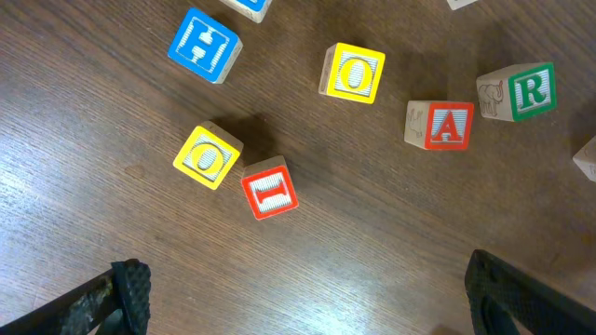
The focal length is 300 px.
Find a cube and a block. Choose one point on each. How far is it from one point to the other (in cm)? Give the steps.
Cube: pixel (518, 87), depth: about 18.8 cm
Block: pixel (352, 65), depth: about 17.7 cm
Offset in the image plane: about 10.7 cm
Depth offset = 18.8 - 17.7 = 1.1 cm
Distance = sqrt(offset in the image plane^2 + depth offset^2) = sqrt(10.7^2 + 1.1^2) = 10.8 cm
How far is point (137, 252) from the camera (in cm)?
22.6
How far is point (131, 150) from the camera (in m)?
0.207
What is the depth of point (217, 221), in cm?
22.6
